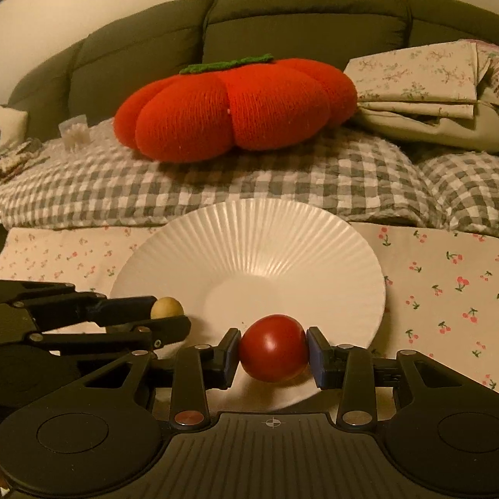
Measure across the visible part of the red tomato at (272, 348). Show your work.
Physical size ≈ 3.1 cm
Edges: (268, 315), (277, 382)
Size in pixels = √((277 - 268)² + (382 - 315)²) = 68 px
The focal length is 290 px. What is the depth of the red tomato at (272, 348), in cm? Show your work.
Depth = focal length × physical size / size in pixels = 290 × 3.1 / 68 = 13.2 cm
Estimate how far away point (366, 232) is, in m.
0.267
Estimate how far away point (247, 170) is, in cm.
32.8
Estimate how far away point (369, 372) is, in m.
0.078
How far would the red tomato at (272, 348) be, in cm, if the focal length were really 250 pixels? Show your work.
Depth = focal length × physical size / size in pixels = 250 × 3.1 / 68 = 11.4 cm
